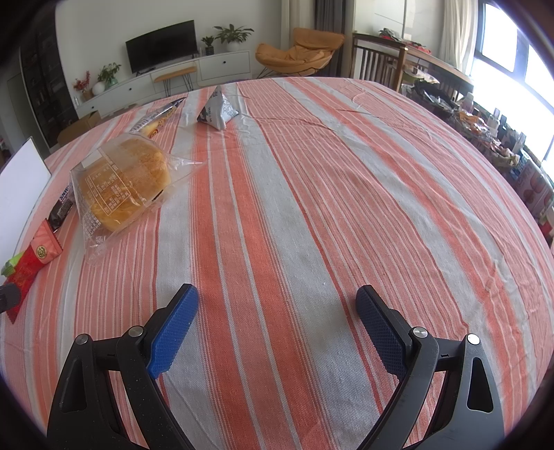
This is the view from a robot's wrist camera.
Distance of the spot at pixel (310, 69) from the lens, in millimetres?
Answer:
Around 1379 mm
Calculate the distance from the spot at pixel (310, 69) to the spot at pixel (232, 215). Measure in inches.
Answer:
Around 71.8 in
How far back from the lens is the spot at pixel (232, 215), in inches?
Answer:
Around 6.1 in
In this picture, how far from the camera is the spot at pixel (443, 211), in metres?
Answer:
Around 0.155 m
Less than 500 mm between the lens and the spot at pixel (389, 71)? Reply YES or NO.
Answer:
NO
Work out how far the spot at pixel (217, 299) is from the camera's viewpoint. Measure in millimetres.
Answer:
Around 117 mm
